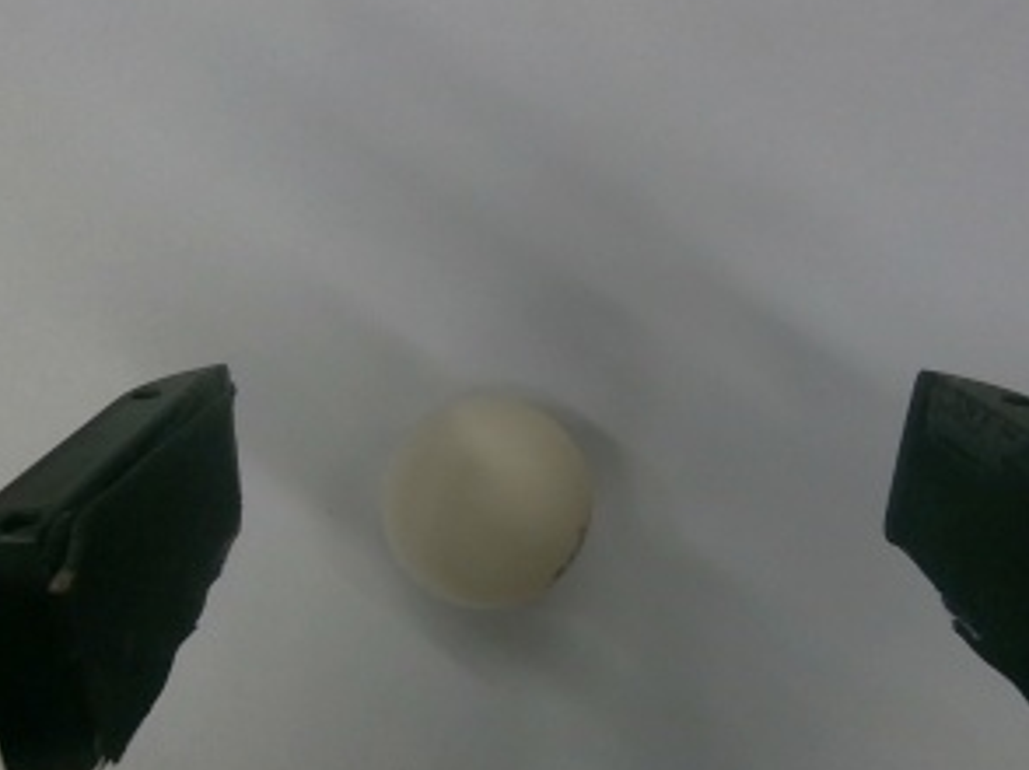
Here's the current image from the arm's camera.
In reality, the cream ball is 3.5 centimeters wide.
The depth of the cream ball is 13.1 centimeters.
